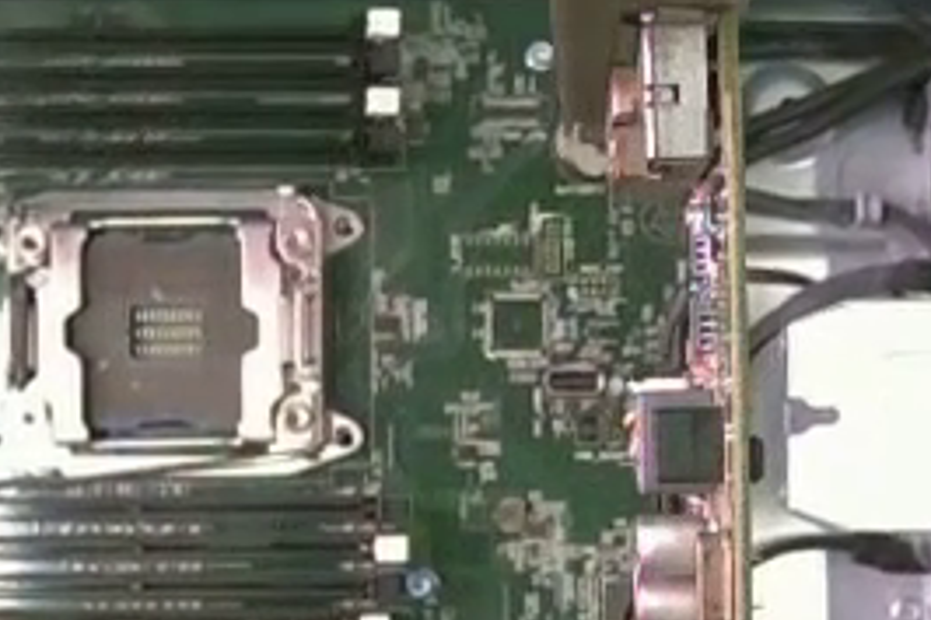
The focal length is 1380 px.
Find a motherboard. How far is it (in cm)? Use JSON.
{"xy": [110, 551], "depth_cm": 36.4}
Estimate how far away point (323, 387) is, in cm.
36.7
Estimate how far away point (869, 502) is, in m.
0.291
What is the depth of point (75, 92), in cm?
36.6
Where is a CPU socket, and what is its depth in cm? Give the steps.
Location: (166, 310)
Opposite edges: (8, 331), (323, 331)
Size in pixels = 323 - 8 = 315 px
Real size ≈ 8.4 cm
Distance from the camera = focal length * real size / size in pixels = 1380 * 8.4 / 315 = 36.8 cm
